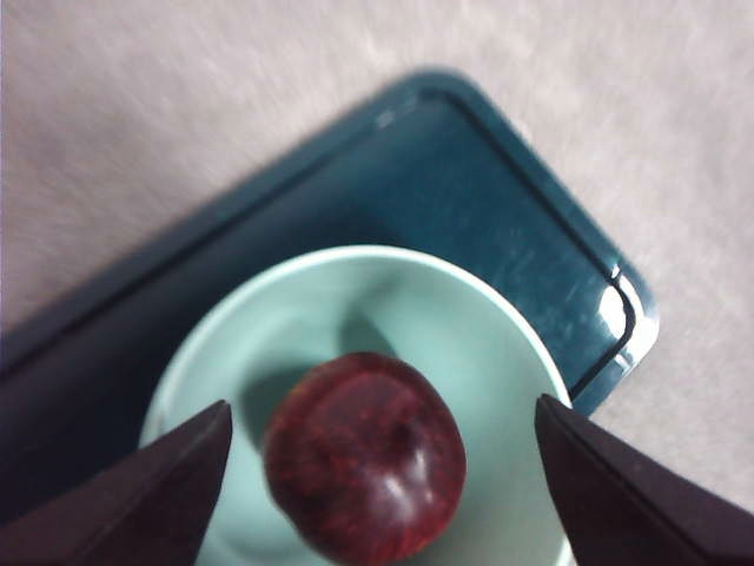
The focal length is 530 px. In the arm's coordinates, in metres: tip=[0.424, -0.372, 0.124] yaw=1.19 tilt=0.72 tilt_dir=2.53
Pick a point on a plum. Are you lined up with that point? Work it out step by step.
Plum: pixel (363, 458)
Spot straight below the gripper: (368, 423)
Error right in the picture ~ -0.002 m
Error up in the picture ~ -0.009 m
Picture right, in the arm's axes = (cos(yaw), sin(yaw)) = (cos(1.19), sin(1.19)) = (0.372, 0.928)
Picture up, in the arm's axes = (-sin(yaw), cos(yaw)) = (-0.928, 0.372)
Move = error right * picture right + error up * picture up = -0.002 * (0.372, 0.928) + (-0.009) * (-0.928, 0.372) = (0.008, -0.005) m
New position = tip + move = (0.424, -0.372) + (0.008, -0.005) = (0.432, -0.377) m
Distance to move = sqrt(0.008**2 + (-0.005)**2) = 0.009 m
Lined up (within 0.02 m)? 0.009 < 0.02, so yes
